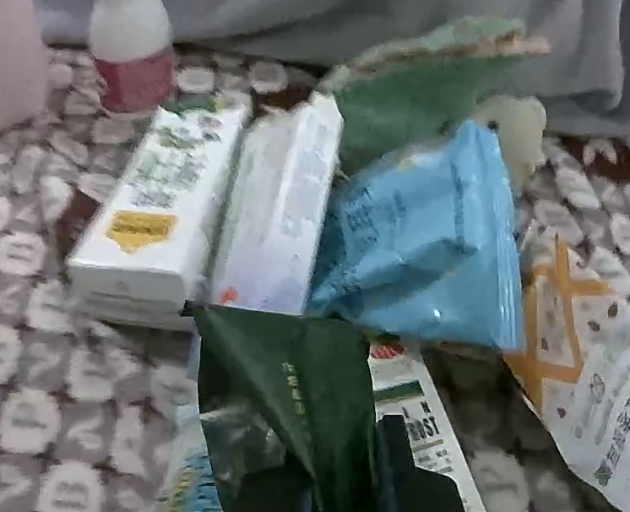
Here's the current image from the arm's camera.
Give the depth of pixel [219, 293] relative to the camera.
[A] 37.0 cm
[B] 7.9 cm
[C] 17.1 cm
[C]
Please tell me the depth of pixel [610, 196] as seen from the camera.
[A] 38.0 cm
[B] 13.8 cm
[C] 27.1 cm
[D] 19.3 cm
[C]
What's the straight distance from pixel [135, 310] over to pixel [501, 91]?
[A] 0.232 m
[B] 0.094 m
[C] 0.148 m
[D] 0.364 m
[A]
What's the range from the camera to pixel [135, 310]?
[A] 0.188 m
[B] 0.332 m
[A]
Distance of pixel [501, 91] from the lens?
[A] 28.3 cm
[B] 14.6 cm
[A]
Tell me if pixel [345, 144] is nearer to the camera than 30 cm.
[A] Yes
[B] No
[A]
